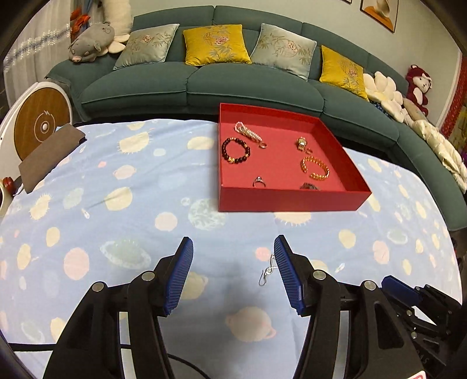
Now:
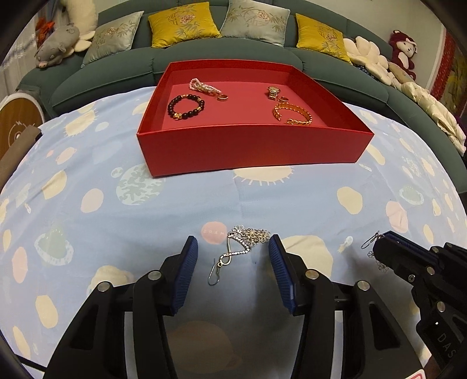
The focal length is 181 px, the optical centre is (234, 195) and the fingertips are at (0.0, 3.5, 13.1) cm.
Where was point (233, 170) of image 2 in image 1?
[273, 213]
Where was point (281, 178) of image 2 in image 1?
[304, 222]
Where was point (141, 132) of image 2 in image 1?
[221, 185]
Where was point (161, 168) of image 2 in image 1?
[227, 207]
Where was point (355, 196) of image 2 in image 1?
[351, 236]
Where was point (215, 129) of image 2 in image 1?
[268, 190]
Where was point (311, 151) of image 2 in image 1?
[326, 205]
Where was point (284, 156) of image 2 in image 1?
[307, 206]
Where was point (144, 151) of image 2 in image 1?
[220, 196]
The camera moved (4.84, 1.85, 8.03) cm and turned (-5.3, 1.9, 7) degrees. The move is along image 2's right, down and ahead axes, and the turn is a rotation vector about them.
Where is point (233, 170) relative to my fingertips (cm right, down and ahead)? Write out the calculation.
In image 1: (273, 213)
Lens distortion: small
Without the rotation = (273, 213) rotated by (5.3, -1.9, -7) degrees = (268, 192)
Shift in x = 268 - 233 = 35 px
Pixels from centre = 268 - 234 = 34 px
Depth = (focal length × move right - pixels from centre × move ahead) / shift = (181 × 4.84 - 34 × 8.03) / 35 = (876.04 - 273.02) / 35 = 603.02 / 35 = 17.2 cm
Right of the camera = (x - centre x) × depth / focal length = (233 - 234) × 17.2 / 181 = -0.1 cm
Down from the camera = (y - centre y) × depth / focal length = (170 - 195) × 17.2 / 181 = -2.4 cm
Offset = (right, down, depth) - fingertips = (-0.1, -2.4, 17.2) - (0.0, 3.5, 13.1) = (-0.1, -5.9, 4.1) cm
Between the fingers? no
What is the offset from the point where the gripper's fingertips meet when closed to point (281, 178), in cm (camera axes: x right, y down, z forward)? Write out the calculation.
In image 1: (304, 222)
Lens distortion: too large to triangulate
Estimated depth ≈ 16.5 cm
Right of the camera = (x - centre x) × depth / focal length = (281 - 234) × 16.5 / 181 = 4.3 cm
Down from the camera = (y - centre y) × depth / focal length = (178 - 195) × 16.5 / 181 = -1.5 cm
Offset = (right, down, depth) - fingertips = (4.3, -1.5, 16.5) - (0.0, 3.5, 13.1) = (4.3, -5.0, 3.4) cm
Between the fingers? no
